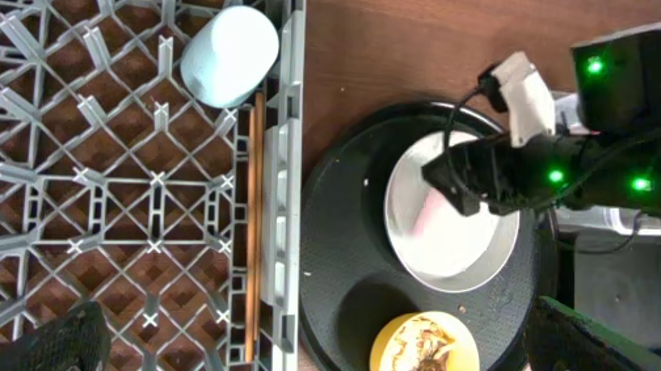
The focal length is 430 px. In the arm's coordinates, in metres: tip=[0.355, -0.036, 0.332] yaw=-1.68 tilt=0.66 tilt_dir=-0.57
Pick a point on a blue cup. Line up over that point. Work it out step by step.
Blue cup: at (230, 54)
Spot straight below the gripper: (202, 247)
Gap right in the image ~ 0.006 m
Gap up in the image ~ 0.156 m
Image right, in the arm's axes = (cos(yaw), sin(yaw)) = (cos(-1.68), sin(-1.68)) = (-0.109, -0.994)
Image up, in the arm's axes = (-sin(yaw), cos(yaw)) = (0.994, -0.109)
Move = gap right * image right + gap up * image up = 0.006 * (-0.109, -0.994) + 0.156 * (0.994, -0.109) = (0.154, -0.023) m
New position = tip + move = (0.355, -0.036) + (0.154, -0.023) = (0.509, -0.059) m
Length of the move = sqrt(0.154**2 + (-0.023)**2) = 0.156 m
Already lined up (within 0.02 m)? 0.156 >= 0.02, so no
